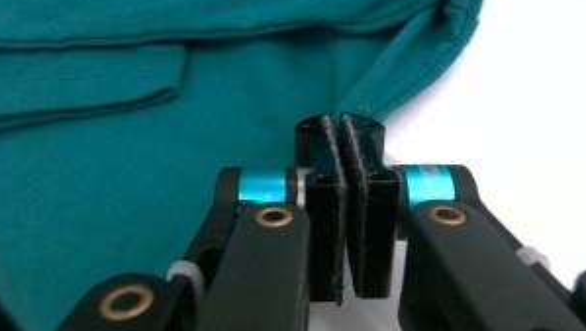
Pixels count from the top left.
When you look at this picture and think about how far things are from the camera, which would you say is nearer, the spot at pixel (291, 236) or the spot at pixel (134, 91)? -> the spot at pixel (291, 236)
The spot at pixel (457, 253) — depth, in centimetres? -> approximately 6.4 cm
Which sits further from the lens, the spot at pixel (234, 46) or the spot at pixel (220, 226)? -> the spot at pixel (234, 46)
Distance from the spot at pixel (134, 91) to the spot at pixel (291, 236), in centimetres? -> approximately 13.9 cm
I want to know how far the spot at pixel (185, 185) is from the camera. In centimetres, please. -> approximately 16.7 cm
how far away is the spot at pixel (265, 279) from the camera in this shot
In centimetres, please. -> approximately 6.1 cm
